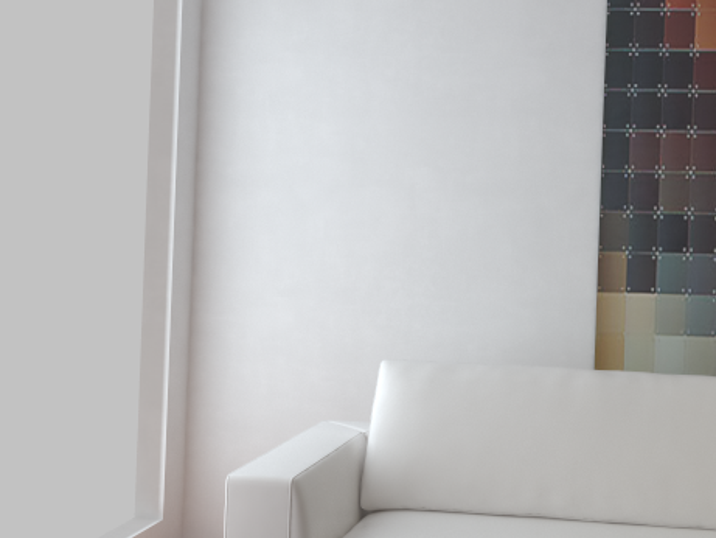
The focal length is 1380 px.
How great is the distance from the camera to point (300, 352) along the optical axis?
512cm

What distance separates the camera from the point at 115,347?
6580 millimetres

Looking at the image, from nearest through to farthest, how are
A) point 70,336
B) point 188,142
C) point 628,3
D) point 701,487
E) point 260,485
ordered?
point 260,485
point 701,487
point 628,3
point 188,142
point 70,336

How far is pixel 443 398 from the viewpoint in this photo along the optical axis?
4.22 meters

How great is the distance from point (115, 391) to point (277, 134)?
1.95 meters

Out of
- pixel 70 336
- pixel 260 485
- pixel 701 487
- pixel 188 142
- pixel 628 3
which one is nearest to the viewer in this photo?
pixel 260 485

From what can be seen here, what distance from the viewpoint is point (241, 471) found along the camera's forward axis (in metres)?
3.72

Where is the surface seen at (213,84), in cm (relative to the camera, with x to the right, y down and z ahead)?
(-53, -68, 516)

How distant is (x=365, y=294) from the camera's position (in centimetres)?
506

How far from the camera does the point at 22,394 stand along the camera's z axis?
6492 millimetres

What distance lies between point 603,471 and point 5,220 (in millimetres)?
3577

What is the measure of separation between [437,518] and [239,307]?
144 centimetres

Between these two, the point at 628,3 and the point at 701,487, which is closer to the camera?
the point at 701,487

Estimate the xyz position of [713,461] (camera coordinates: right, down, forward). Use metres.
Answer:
(1.03, 0.56, 3.95)

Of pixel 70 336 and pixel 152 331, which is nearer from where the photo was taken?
pixel 152 331

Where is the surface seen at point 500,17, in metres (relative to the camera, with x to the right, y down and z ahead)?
(0.51, -0.90, 4.90)

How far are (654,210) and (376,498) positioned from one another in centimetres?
147

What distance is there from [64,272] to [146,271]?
5.56ft

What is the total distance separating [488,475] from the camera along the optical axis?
4074mm

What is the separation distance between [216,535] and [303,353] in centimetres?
75

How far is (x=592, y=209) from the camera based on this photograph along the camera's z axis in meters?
4.85

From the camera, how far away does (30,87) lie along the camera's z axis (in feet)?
21.8

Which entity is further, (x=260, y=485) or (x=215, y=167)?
(x=215, y=167)
